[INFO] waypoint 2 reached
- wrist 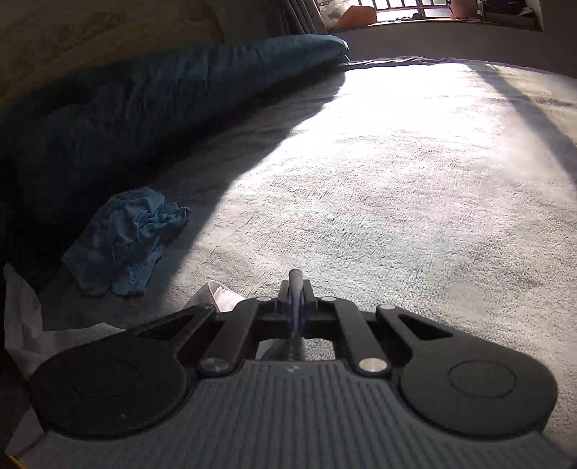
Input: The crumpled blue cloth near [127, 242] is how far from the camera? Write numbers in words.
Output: Thirteen inches
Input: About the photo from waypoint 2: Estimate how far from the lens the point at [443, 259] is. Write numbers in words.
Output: Eight inches
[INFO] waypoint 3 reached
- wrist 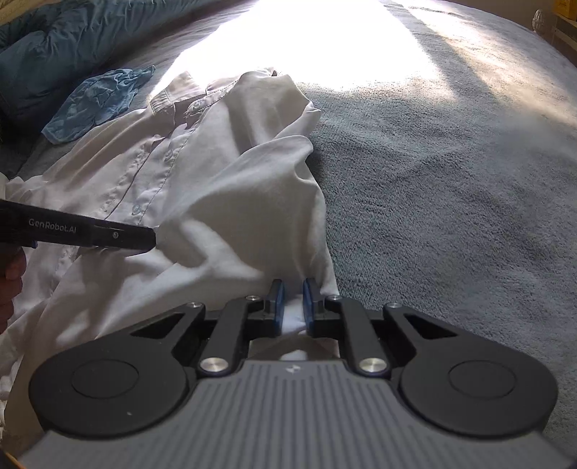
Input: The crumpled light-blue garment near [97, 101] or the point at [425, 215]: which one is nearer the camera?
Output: The point at [425, 215]
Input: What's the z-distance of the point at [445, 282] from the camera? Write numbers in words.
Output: Six inches
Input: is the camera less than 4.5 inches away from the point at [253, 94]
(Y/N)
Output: N
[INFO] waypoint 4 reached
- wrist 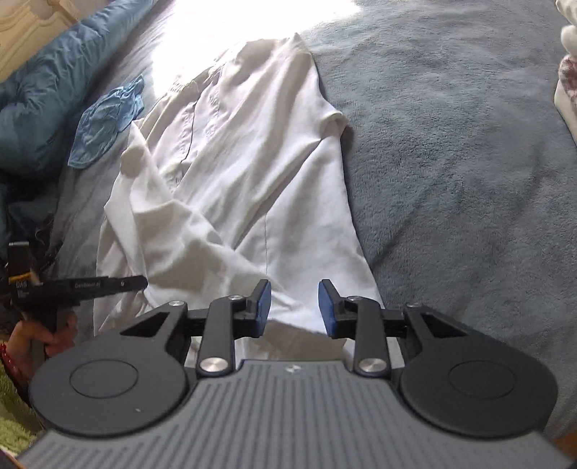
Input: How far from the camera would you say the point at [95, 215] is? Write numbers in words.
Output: Seventeen inches
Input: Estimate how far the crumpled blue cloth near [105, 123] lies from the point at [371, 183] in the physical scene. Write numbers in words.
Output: Twenty-four inches
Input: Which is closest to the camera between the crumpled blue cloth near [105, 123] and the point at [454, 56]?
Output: The point at [454, 56]
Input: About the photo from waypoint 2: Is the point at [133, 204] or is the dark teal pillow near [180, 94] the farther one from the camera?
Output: The dark teal pillow near [180, 94]
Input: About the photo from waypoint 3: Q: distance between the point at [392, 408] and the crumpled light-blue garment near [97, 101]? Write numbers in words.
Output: Twenty-three inches
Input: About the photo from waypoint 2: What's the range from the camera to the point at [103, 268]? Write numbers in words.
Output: Thirteen inches
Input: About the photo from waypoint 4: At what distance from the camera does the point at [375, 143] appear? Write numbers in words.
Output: Eleven inches
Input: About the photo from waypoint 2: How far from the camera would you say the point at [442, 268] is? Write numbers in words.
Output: Eight inches
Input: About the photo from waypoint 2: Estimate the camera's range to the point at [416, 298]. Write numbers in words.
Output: Seven inches
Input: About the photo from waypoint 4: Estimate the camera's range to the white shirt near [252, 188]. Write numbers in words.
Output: Eleven inches
